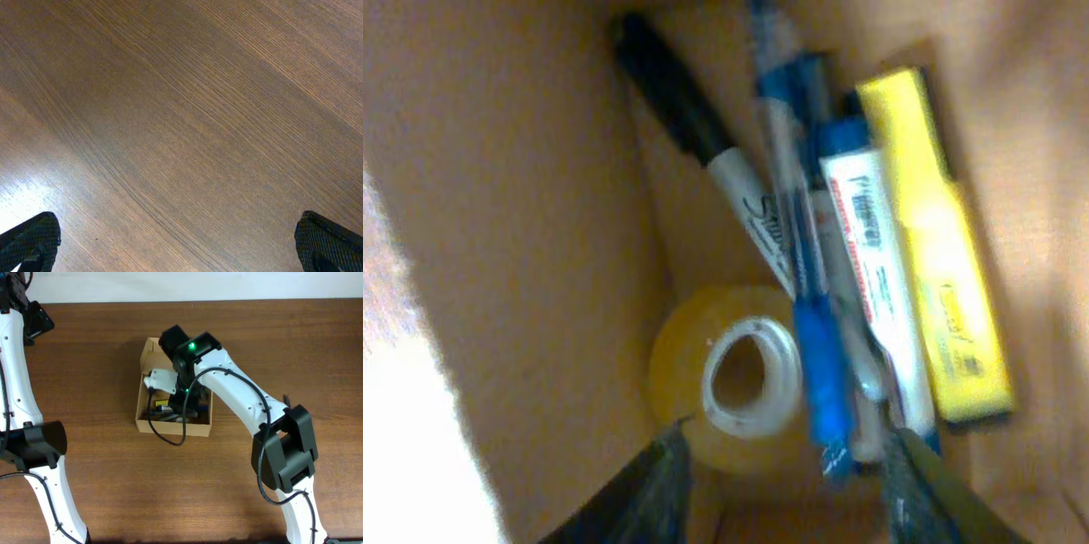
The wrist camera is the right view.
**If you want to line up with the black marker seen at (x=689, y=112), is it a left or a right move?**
left

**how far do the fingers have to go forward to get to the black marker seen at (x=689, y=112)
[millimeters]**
82

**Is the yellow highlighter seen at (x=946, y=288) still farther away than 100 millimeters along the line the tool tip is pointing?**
No

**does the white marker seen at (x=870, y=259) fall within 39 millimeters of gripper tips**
No

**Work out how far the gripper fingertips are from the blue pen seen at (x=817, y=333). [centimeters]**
5.1

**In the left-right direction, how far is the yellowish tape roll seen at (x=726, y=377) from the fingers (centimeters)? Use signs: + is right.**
-1.9

